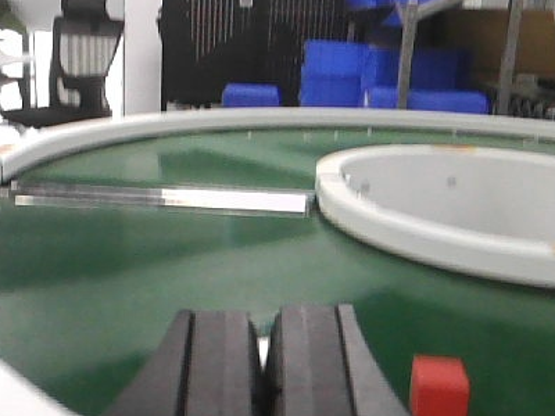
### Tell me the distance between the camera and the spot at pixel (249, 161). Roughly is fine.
Depth: 134 cm.

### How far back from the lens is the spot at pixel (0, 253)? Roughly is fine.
78 cm from the camera.

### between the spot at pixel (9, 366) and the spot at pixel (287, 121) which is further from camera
The spot at pixel (287, 121) is further.

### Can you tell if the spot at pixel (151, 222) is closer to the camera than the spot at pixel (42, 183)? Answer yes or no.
yes

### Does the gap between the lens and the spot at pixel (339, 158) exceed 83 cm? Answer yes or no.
yes

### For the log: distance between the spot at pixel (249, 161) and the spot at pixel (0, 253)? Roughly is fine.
Close to 64 cm.

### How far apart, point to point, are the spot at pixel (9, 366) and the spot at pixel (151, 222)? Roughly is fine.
About 39 cm apart.

